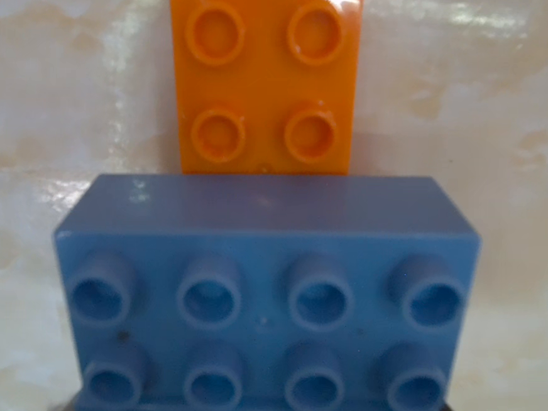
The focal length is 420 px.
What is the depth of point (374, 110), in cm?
8.8
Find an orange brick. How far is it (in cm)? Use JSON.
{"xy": [261, 101], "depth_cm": 7.4}
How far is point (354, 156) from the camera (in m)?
0.091
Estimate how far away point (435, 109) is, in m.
0.087
